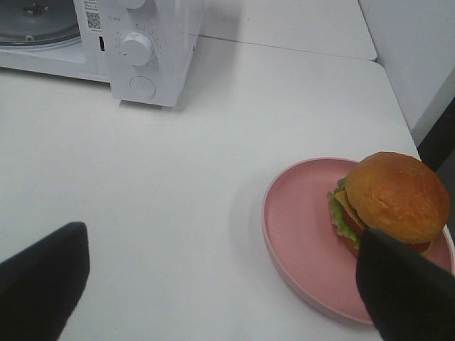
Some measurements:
Q: If the burger at (391, 193) were shoved to the right across the picture, would it head toward the middle or the edge?
A: The edge.
Q: From the middle of the image, which direction, right or left, should a sideways sweep go so that it reaches the border having never met the microwave at (133, 45)?
A: Right.
Q: To make 'the round button at (143, 87) is ___ the camera than the burger at (391, 193)' true, which would you put in the blank, farther from or closer to?
A: Farther from.
Q: If you covered the half of the photo that doesn't show the salmon-pink plate at (311, 258), which half would stay visible, right or left?
A: Right.
